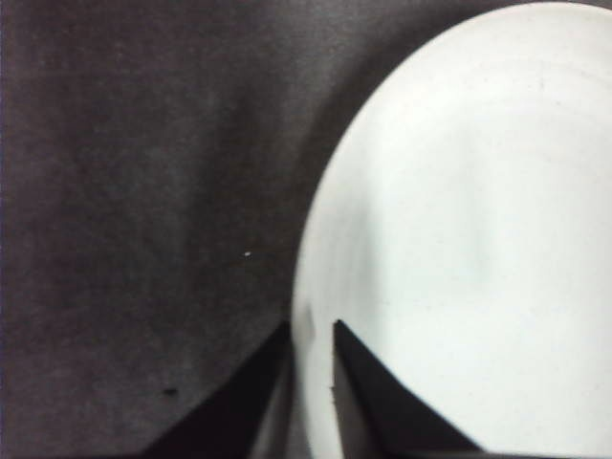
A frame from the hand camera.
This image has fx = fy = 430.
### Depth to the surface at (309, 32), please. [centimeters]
15.0 centimeters

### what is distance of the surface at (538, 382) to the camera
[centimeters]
15.9 centimeters

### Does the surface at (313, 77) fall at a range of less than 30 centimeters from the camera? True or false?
true

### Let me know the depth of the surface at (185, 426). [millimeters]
74 millimeters

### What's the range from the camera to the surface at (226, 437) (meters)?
0.071 meters

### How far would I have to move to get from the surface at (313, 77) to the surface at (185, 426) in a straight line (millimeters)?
117 millimeters

